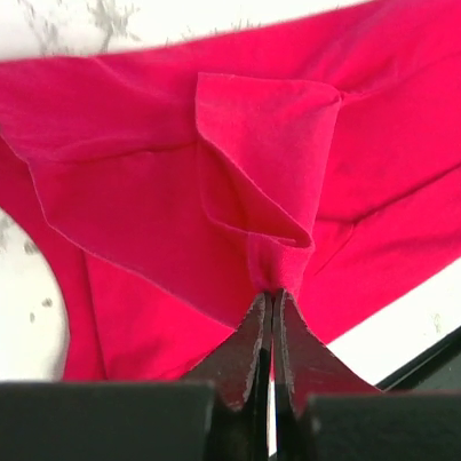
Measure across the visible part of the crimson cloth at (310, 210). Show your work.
Physical size ≈ 24.9 cm
Edges: (280, 24), (332, 339)
Size in the image = √((332 − 280)² + (339 − 24)²) = 319 px
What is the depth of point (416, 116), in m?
0.41
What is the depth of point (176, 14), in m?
0.29
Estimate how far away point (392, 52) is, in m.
0.37
